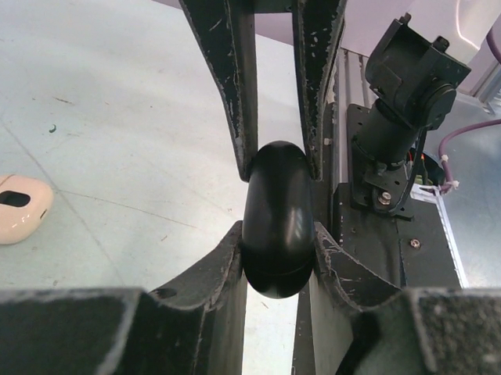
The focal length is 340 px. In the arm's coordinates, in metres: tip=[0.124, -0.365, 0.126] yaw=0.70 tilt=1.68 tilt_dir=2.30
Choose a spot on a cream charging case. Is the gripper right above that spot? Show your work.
Cream charging case: at (0, 215)
Where the gripper would land: (281, 228)
Offset right in the image ≈ -0.168 m
Offset up in the image ≈ 0.051 m
Image right, in the arm's axes = (cos(yaw), sin(yaw)) = (cos(0.70), sin(0.70)) = (0.765, 0.644)
Image up, in the arm's axes = (-sin(yaw), cos(yaw)) = (-0.644, 0.765)
Move = offset right × image right + offset up × image up = -0.168 × (0.765, 0.644) + 0.051 × (-0.644, 0.765) = (-0.161, -0.069) m
New position = tip + move = (0.124, -0.365) + (-0.161, -0.069) = (-0.037, -0.434) m
Length of the move = √((-0.161)² + (-0.069)²) = 0.175 m
Lined up (within 0.02 m)? 0.175 ≥ 0.02, so no
